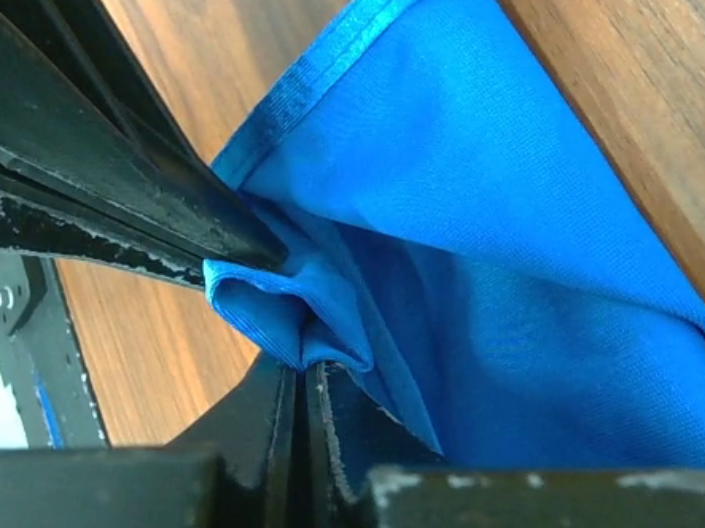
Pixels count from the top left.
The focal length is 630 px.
Find the distance between pixel (384, 425) and the camera. Report lengths in centimetres. Digits only.
9.0
What's the distance to pixel (419, 242) from the camera position in centimetres? Digits only.
12.2
Please tell me whether pixel (548, 323) or pixel (156, 24) is farther from the camera.
pixel (156, 24)
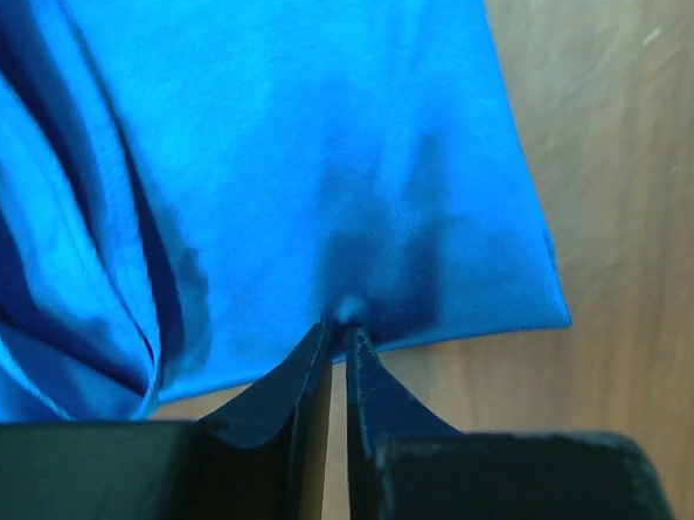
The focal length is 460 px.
Find the distance between pixel (478, 210) and the camera. Report lengths in centimetres. Digits only.
12.8
What's the distance to pixel (348, 333) from the camera position in centimetres? Digits only.
13.3
Please tell me whether pixel (180, 23) or pixel (550, 378) is farther from the camera.
pixel (550, 378)
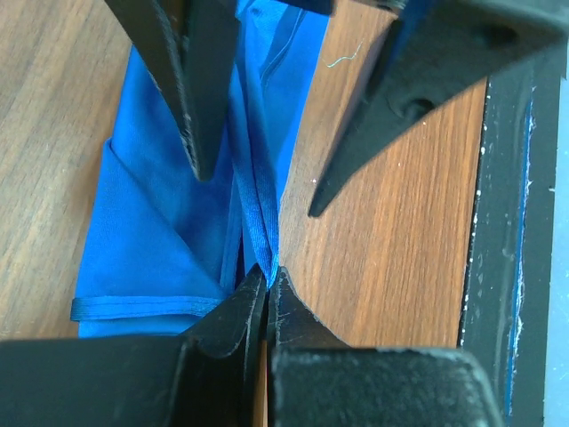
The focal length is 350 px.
Find the distance between pixel (391, 61) and the camera. Report lengths in centimetres. Digits only.
7.6
What's the distance to pixel (77, 277) from the camera position in centimetres? Digits only.
14.9
Please tell me whether pixel (156, 140) or pixel (172, 51) is farther from the camera.
pixel (156, 140)
